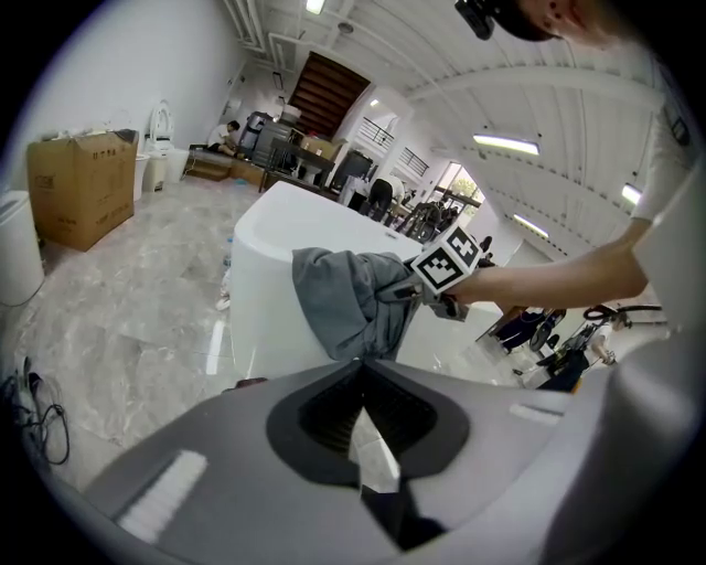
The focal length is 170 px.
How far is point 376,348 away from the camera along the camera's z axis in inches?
13.10

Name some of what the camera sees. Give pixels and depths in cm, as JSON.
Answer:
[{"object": "cloth", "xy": [343, 298], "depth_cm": 29.4}]

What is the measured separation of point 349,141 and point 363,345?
3699mm

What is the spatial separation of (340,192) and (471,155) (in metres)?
3.319

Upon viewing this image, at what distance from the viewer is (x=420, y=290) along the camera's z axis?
0.289 meters

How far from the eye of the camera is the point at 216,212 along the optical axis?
4.007 ft

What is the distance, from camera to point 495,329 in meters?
2.193

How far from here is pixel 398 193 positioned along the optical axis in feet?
7.522

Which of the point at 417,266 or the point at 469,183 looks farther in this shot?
the point at 469,183

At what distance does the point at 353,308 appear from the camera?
0.305 meters

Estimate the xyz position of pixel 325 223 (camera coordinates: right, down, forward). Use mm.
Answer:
(-160, -303, 822)

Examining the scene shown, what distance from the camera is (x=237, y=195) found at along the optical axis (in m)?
1.703

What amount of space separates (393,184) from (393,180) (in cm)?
8.2

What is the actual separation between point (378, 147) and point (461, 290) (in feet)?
29.191

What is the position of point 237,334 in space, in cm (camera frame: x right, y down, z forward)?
(-32.1, 14.3, 38.2)

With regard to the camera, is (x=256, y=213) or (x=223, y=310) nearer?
(x=256, y=213)

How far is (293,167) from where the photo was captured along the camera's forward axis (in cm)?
247.8

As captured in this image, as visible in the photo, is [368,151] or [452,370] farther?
[368,151]
